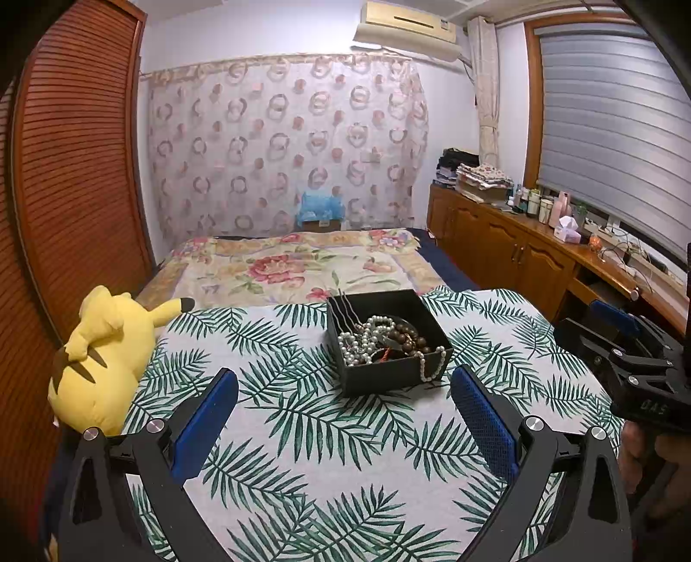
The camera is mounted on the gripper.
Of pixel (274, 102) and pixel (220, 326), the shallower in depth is pixel (220, 326).
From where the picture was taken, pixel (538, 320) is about 0.41 meters away.
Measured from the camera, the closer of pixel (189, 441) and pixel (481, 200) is pixel (189, 441).
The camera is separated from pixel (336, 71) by 1.53 meters.
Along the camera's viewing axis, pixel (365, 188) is 2.07 meters out.
